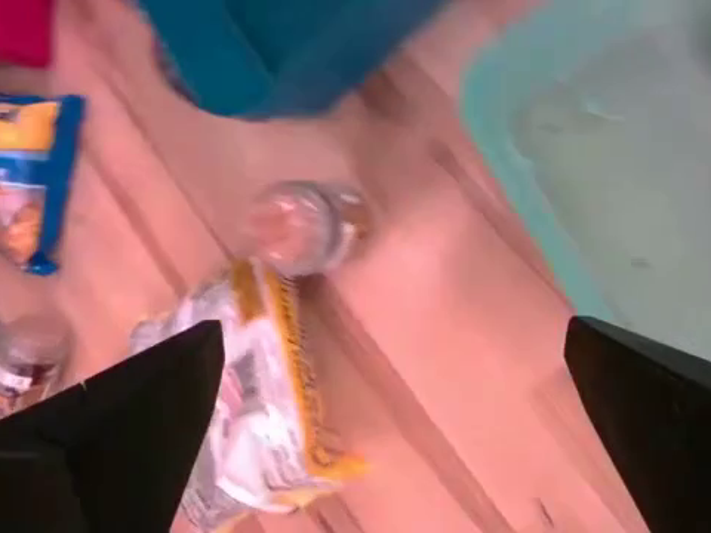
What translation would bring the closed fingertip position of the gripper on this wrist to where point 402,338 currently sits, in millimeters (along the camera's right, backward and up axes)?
(11, -132, -18)

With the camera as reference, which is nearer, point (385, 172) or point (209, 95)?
point (209, 95)

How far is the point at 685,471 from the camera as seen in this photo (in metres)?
0.074

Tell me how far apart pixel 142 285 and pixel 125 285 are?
0.014 m

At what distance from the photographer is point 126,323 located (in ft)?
1.008

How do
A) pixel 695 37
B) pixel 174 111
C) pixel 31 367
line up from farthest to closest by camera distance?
pixel 31 367 → pixel 174 111 → pixel 695 37

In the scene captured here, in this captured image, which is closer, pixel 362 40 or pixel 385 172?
pixel 362 40

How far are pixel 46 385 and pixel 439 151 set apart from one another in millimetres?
289

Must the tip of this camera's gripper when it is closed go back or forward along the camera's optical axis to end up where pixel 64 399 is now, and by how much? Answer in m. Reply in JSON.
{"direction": "back", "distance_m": 0.039}

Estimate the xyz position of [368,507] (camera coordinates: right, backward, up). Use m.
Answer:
(0.007, -0.258, -0.129)

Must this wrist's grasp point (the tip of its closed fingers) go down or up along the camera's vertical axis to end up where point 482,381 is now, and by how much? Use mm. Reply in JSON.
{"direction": "down", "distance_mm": 36}

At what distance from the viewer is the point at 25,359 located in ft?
0.984

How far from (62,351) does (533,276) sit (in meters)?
0.300

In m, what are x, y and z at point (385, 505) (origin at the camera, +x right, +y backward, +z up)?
(0.016, -0.255, -0.126)

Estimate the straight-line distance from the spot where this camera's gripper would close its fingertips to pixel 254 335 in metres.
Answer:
0.123

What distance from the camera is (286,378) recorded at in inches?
8.33

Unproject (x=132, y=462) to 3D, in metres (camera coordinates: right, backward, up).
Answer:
(-0.033, -0.072, -0.029)

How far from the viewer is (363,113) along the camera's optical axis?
235mm

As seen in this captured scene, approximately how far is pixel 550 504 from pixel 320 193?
0.178 metres

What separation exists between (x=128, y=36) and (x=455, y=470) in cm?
30.2

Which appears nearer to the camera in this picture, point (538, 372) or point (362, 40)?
point (362, 40)

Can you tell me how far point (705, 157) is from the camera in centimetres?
18.4

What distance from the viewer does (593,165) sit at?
200 mm

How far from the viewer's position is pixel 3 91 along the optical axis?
1.068 ft

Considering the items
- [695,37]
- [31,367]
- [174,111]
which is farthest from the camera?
[31,367]

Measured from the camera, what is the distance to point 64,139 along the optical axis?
0.294 metres
